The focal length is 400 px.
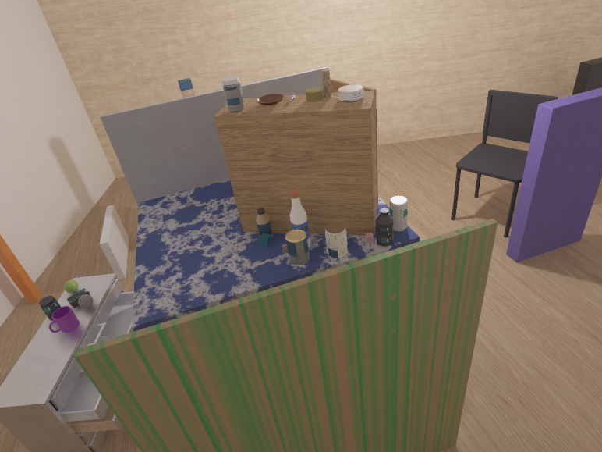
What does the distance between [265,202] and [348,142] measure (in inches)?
15.95

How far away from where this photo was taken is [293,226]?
1425 mm

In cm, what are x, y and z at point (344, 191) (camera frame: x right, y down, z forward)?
(15.3, -12.3, 140.9)

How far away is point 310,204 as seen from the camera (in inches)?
57.92

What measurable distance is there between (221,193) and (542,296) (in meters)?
1.895

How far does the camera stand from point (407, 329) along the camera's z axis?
1.153 m

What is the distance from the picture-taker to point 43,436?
1695 millimetres

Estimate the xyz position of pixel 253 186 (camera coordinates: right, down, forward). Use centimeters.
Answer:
(-18.0, -14.7, 148.2)

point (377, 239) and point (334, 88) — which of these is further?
point (334, 88)

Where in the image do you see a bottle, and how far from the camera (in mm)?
(299, 215), 1394 mm

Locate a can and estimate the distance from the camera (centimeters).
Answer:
[297, 247], 135.4 centimeters

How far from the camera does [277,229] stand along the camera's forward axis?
1.576 metres

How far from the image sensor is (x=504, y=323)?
216.0 centimetres

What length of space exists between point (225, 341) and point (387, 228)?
2.307ft

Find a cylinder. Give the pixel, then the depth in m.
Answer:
(314, 94), 1.325 m

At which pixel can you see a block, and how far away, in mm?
(265, 240), 1495 mm

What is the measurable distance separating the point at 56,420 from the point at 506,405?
194.1cm

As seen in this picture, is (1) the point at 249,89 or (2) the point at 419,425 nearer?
(2) the point at 419,425

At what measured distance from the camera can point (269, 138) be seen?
135.0 centimetres

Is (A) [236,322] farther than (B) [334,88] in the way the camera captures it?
No

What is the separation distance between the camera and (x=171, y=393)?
0.989 meters
